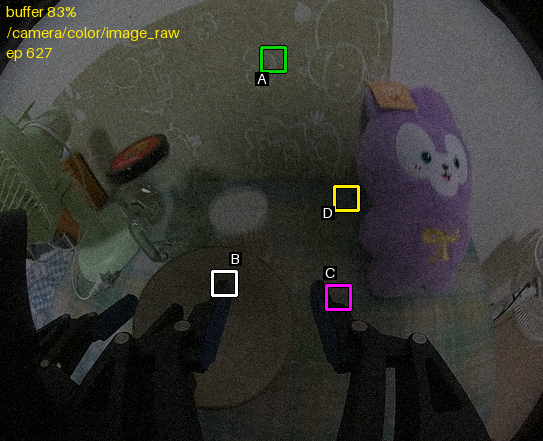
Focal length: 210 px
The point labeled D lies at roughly twenty-seven centimetres from the camera.
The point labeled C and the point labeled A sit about twenty-six centimetres from each other.
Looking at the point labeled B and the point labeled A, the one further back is the point labeled A.
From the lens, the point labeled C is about twenty centimetres away.
